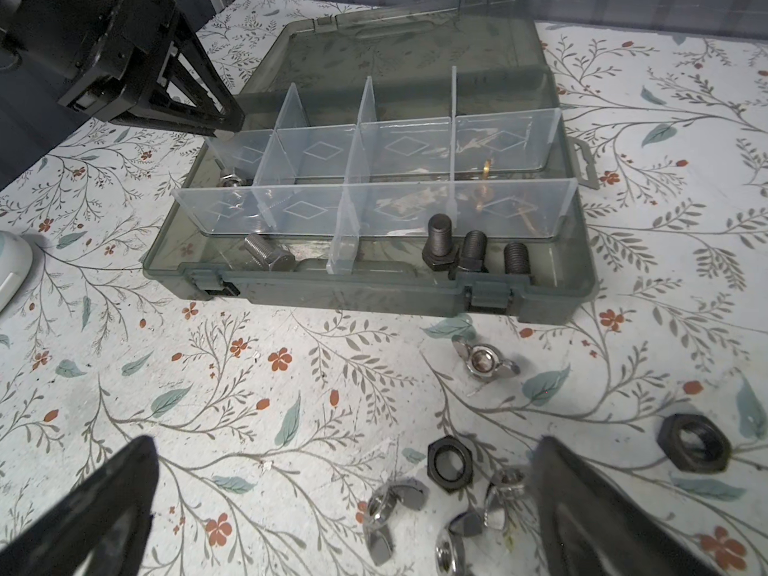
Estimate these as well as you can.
Would the silver bolt at (277,260) lead if the silver bolt at (277,260) and the black nut at (709,461) got reeled in toward the camera together?
A) no
B) yes
A

From the camera's view, would pushing the silver bolt at (277,260) on its left side make it slide toward the black nut at (709,461)?
A) no
B) yes
B

If the two objects were slid sideways until they lined up along the camera's line of sight, which would be blocked from view, the silver bolt at (277,260) or the black nut at (709,461)?
A) the silver bolt
B) the black nut
A

If the black nut at (709,461) should be pushed toward the silver bolt at (277,260), do the fingers go on its right or left side in the camera image?
A) right
B) left
A

